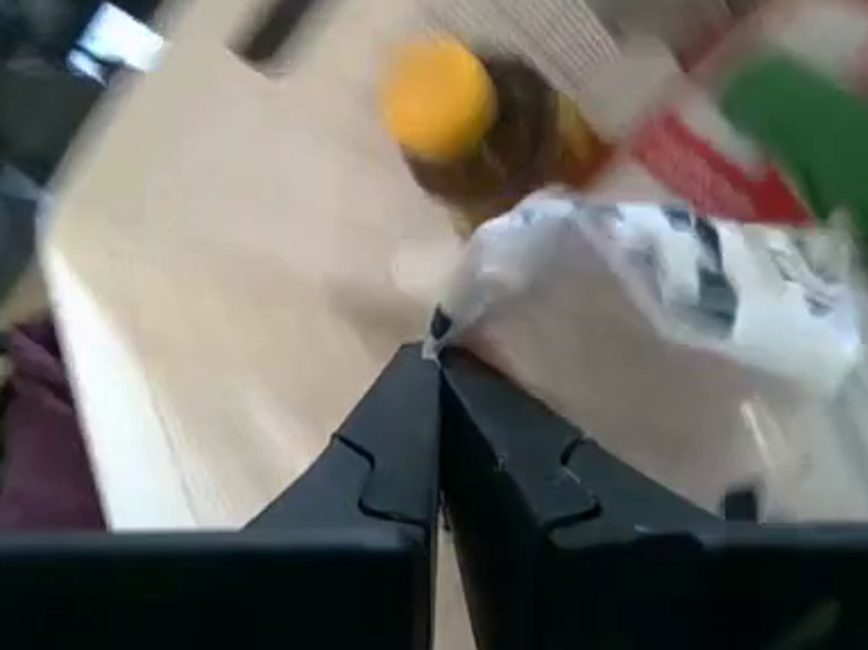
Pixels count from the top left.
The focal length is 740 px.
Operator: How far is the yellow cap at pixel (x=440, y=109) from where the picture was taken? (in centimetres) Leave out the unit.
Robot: 30.1
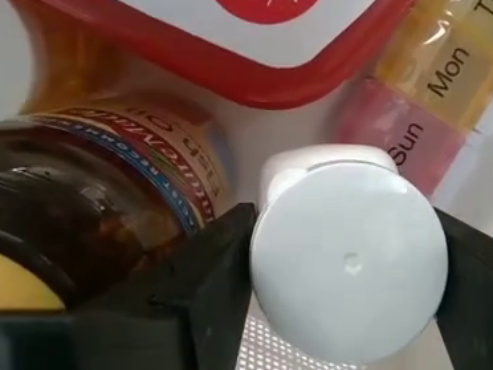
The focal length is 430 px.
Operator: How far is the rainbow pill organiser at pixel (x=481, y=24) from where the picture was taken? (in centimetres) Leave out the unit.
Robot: 16.1
